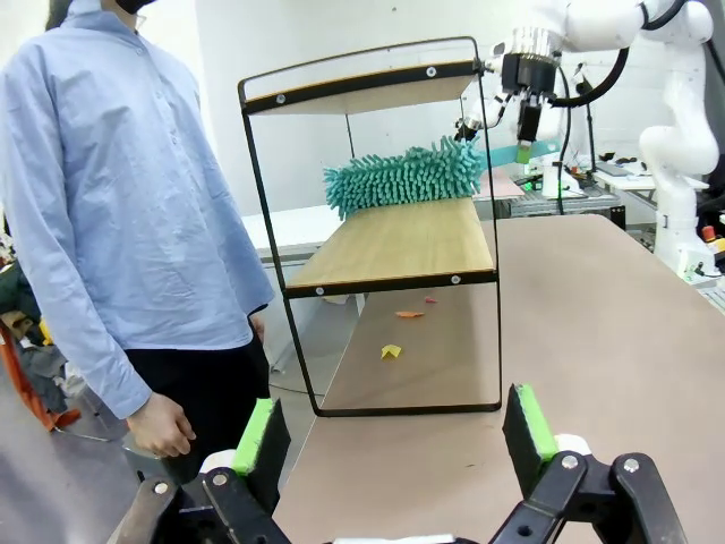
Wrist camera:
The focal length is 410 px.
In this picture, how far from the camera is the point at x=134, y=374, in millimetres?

480mm

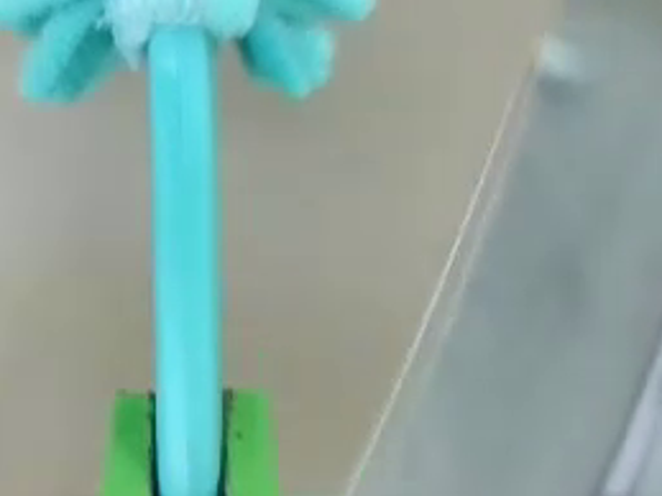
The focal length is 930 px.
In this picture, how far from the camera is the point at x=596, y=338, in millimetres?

1393mm

